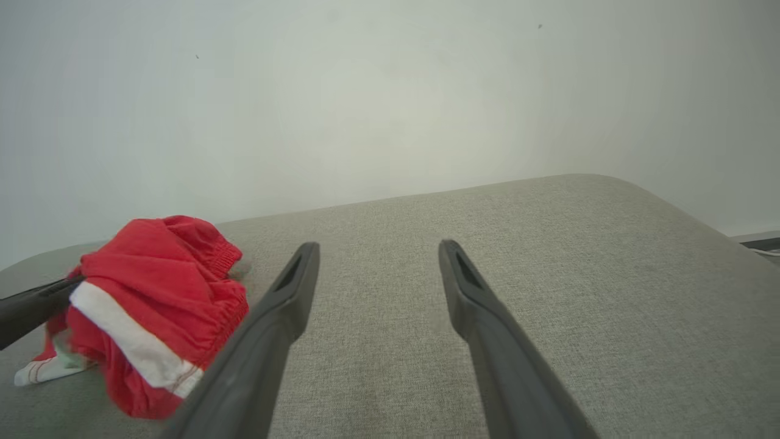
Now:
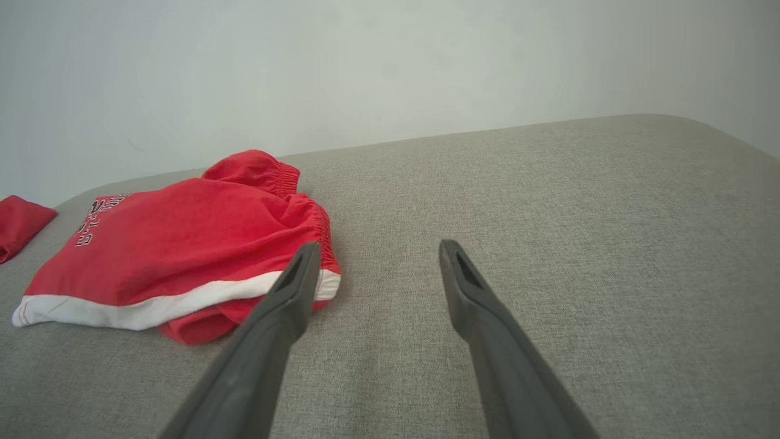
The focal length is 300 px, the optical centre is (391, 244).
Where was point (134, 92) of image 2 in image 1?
[83, 155]
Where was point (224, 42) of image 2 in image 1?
[177, 109]
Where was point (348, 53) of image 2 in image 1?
[302, 119]
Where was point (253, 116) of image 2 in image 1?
[208, 178]
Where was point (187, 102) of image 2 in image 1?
[138, 165]
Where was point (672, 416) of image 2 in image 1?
out of view
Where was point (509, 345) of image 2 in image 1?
on the gripper
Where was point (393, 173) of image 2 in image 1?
[340, 247]
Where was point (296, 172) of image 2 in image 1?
[236, 255]
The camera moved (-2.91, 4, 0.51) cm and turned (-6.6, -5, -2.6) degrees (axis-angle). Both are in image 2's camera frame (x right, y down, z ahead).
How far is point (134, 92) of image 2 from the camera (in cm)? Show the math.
Same point in image 1: (83, 155)
Lens distortion: too large to triangulate
Depth by eye ≈ 58.4 cm
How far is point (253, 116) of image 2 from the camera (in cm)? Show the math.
Same point in image 1: (208, 178)
Lens distortion: small
With the camera's turn undone = (208, 178) rotated by (6.6, 5, 2.6) degrees = (241, 137)
Disparity in y = 137 − 116 = 21 px
Pixels from centre = 137 − 244 = -107 px
Depth = (focal length × move down − pixels from centre × move ahead) / disparity = (300 × 4 − (-107) × 0.51) / 21 = (1200 − (-54.57)) / 21 = 1254.57 / 21 = 59.7 cm
